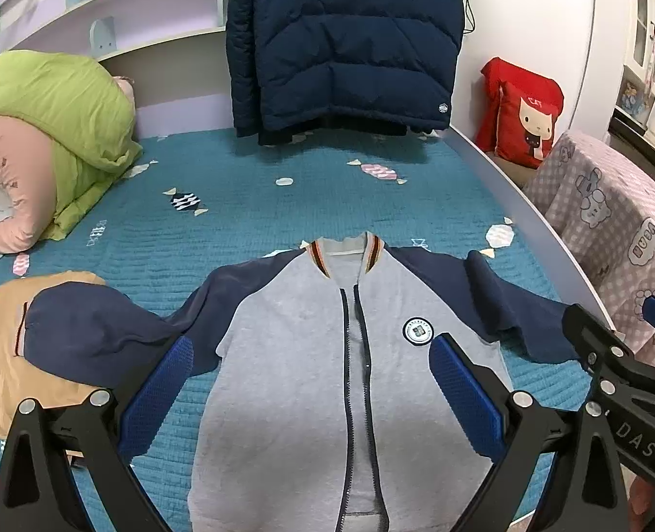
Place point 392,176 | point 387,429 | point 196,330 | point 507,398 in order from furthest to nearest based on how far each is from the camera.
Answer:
point 392,176 → point 196,330 → point 387,429 → point 507,398

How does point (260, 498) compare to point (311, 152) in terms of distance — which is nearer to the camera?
point (260, 498)

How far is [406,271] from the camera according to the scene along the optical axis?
1.677 ft

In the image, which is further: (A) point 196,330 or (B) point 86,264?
(B) point 86,264

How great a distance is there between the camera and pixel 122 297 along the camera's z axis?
1.084ft

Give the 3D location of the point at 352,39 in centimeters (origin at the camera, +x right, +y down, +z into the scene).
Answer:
(6.5, -51.8, 53.2)

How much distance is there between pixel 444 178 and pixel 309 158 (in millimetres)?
384

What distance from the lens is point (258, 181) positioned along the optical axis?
0.71 metres

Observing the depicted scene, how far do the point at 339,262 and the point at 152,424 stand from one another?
1.518 feet

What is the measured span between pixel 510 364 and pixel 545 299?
0.18 metres

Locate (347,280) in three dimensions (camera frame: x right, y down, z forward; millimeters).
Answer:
(34, 24, 500)

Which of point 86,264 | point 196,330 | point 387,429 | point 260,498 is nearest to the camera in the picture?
point 260,498

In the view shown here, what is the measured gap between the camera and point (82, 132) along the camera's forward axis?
1.638 feet

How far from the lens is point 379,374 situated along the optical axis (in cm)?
37.8

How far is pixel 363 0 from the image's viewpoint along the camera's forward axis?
0.46m

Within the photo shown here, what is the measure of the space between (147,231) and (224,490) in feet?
1.80

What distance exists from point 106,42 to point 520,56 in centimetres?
158.1

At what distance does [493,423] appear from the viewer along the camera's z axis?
6.6 centimetres

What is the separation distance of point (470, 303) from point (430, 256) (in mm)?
123

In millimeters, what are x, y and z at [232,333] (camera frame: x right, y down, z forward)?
(-129, 94, 386)

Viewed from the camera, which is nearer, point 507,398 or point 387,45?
point 507,398

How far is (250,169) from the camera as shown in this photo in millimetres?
756

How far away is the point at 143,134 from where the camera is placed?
0.91 meters
